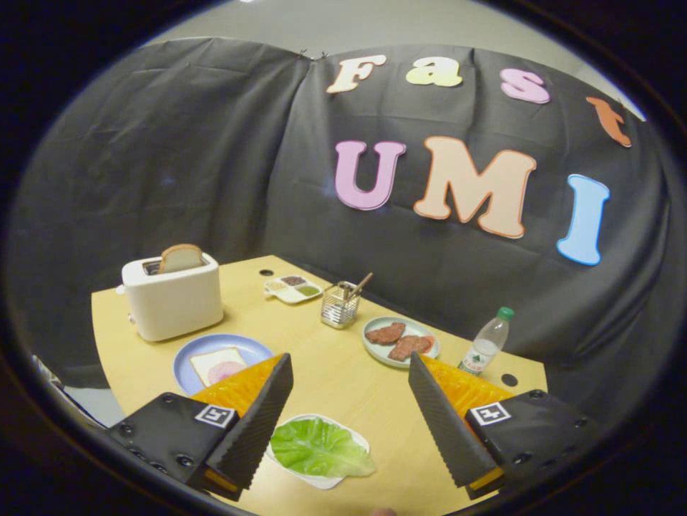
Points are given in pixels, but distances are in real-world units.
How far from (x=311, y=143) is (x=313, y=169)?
143 millimetres

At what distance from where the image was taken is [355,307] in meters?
0.63

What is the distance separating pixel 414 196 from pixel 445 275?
12.10 inches

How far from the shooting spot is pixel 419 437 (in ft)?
0.88

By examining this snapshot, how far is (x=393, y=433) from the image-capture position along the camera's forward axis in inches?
11.07

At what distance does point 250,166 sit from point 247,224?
30.9 centimetres

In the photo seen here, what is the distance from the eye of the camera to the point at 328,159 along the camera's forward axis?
2.875 ft

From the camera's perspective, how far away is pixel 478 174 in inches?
22.46

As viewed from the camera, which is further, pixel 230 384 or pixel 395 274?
pixel 395 274

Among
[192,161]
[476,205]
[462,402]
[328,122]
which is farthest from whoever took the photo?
[328,122]

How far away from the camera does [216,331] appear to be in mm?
472

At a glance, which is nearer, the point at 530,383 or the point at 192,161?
the point at 530,383

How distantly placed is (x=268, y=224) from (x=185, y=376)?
0.88 metres

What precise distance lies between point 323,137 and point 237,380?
3.318 ft

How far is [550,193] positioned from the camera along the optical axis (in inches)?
17.58

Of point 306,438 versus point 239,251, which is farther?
point 239,251

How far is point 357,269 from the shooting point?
89.9 cm

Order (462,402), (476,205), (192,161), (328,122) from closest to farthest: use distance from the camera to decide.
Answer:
(462,402) < (476,205) < (192,161) < (328,122)

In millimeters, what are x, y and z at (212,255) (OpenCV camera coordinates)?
(-591, -19, 939)

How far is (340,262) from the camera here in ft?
3.08

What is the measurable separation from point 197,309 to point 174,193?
0.61m

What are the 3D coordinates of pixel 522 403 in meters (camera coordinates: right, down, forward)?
(0.070, 0.066, 0.054)

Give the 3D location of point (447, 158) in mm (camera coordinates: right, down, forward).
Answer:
(315, -359, 614)
